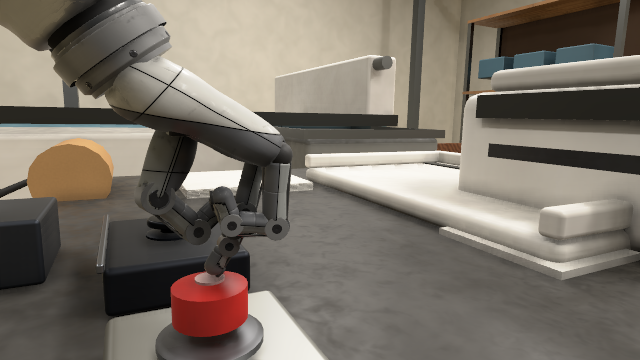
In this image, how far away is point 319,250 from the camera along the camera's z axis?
658mm

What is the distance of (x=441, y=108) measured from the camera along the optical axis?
828.2cm

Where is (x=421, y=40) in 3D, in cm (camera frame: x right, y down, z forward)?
(167.7, -230.5, 663.3)

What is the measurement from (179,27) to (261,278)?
20.228 feet

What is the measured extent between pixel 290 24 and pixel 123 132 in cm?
482.9

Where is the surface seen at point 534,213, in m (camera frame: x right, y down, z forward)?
(0.402, 0.063, 0.752)

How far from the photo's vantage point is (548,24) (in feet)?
14.429

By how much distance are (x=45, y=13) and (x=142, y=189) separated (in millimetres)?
109

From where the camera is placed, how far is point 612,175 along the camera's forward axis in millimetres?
672

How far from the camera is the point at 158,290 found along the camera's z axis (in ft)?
1.454

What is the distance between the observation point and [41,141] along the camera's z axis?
2176mm

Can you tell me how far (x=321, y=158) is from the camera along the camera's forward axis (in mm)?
1349

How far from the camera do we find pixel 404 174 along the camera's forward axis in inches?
48.77

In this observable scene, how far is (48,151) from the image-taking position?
3.140 feet

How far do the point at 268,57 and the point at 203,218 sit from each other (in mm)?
6606

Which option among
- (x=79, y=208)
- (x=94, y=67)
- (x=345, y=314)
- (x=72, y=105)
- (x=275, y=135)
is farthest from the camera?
(x=72, y=105)

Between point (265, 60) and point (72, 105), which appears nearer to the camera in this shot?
point (72, 105)

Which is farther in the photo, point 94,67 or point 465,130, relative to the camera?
point 465,130

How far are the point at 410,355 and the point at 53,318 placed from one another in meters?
0.371

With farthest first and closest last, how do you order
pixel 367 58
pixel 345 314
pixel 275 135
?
pixel 367 58, pixel 345 314, pixel 275 135

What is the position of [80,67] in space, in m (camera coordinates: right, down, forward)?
(-0.122, -0.057, 0.205)

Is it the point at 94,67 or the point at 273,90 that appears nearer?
the point at 94,67

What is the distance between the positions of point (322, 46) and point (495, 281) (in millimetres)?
6823
